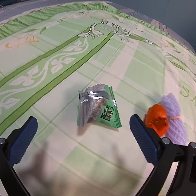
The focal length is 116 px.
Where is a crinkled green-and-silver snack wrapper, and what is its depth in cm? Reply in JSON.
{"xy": [98, 107], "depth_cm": 16.3}
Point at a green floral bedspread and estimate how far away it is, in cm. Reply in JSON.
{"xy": [17, 69], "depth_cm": 23.5}
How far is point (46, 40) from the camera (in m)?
0.333
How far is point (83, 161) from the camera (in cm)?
14.0
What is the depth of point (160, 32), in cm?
55.8
